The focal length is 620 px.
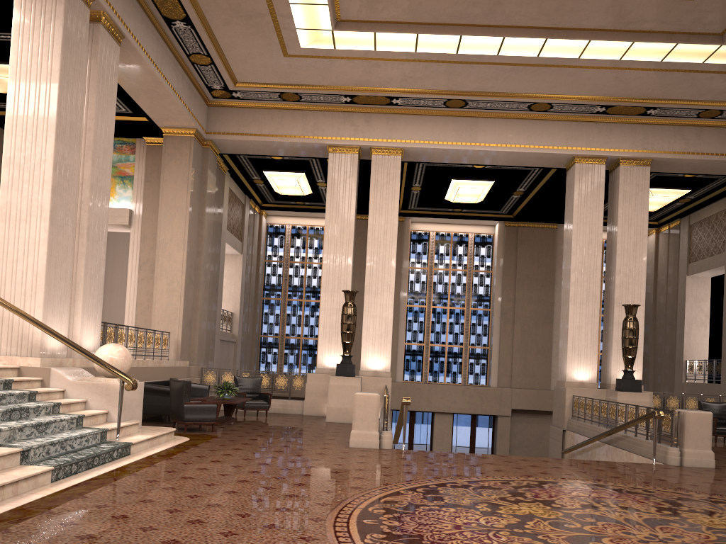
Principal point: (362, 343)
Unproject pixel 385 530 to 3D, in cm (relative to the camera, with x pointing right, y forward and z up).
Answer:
(17, 471, -141)

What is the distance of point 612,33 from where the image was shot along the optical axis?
36.8ft

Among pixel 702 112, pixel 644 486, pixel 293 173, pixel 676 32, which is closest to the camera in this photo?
pixel 644 486

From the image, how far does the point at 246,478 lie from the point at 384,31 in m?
8.80

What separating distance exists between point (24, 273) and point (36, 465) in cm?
362

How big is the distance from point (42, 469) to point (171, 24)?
9.09m

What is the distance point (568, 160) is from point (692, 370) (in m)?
8.13

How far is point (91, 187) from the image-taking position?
372 inches

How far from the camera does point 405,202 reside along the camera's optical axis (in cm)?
2015

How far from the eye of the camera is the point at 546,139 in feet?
47.4

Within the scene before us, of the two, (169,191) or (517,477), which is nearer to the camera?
(517,477)

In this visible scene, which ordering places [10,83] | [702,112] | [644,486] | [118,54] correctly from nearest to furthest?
1. [644,486]
2. [10,83]
3. [118,54]
4. [702,112]

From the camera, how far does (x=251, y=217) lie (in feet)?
67.1

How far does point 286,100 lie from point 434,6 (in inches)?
188

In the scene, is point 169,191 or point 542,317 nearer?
point 169,191

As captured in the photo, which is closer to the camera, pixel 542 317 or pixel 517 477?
pixel 517 477

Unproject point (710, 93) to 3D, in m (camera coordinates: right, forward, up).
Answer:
(7.32, 13.15, 5.26)

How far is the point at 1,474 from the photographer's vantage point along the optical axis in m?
5.22

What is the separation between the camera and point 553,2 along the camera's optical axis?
1043 centimetres

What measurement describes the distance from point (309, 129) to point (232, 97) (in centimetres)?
190

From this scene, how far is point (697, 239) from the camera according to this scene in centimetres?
1873

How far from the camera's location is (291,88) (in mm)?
13825

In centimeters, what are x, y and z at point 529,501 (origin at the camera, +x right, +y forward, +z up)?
(161, 603, -153)
